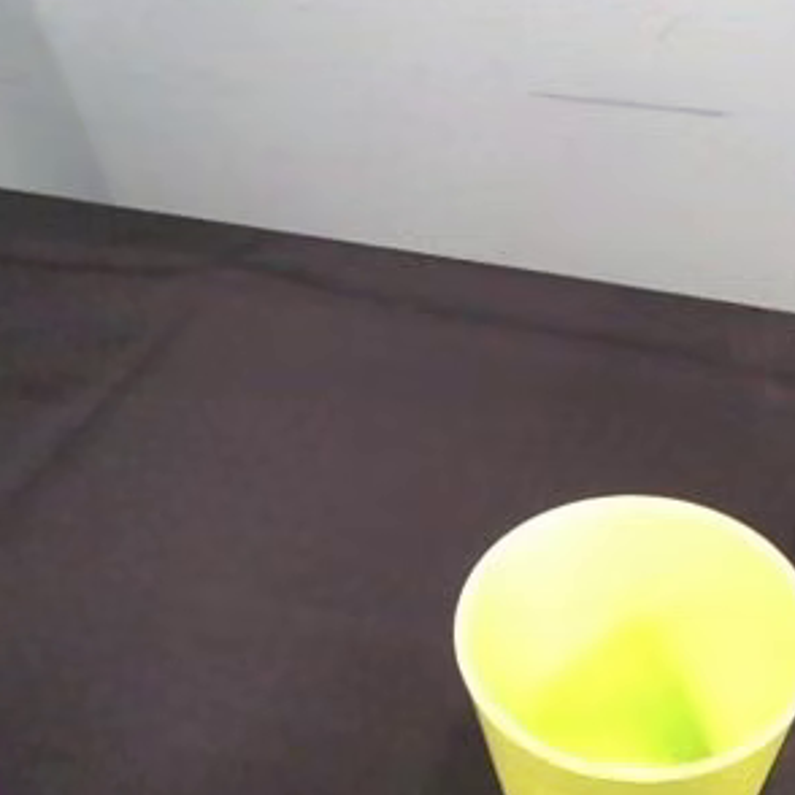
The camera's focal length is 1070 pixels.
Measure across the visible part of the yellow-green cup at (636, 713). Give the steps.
Real span ~ 5.8 cm
Opposite edges: (456, 628), (764, 774)
Span in pixels = sqrt((764 - 456)**2 + (774 - 628)**2) = 341 px
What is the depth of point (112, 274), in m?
0.43
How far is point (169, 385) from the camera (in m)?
0.38
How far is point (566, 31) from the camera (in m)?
0.61
